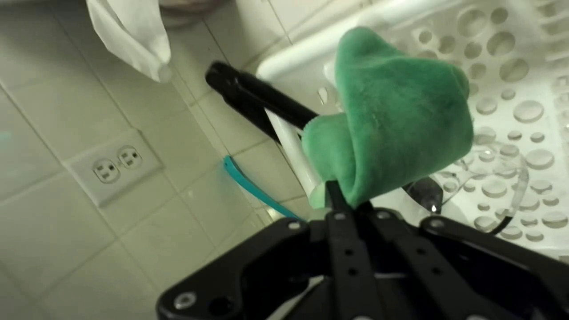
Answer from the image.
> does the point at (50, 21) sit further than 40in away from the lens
no
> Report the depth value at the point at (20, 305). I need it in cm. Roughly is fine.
~36cm
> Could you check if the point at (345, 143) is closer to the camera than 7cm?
no
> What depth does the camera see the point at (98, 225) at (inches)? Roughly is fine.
~17in
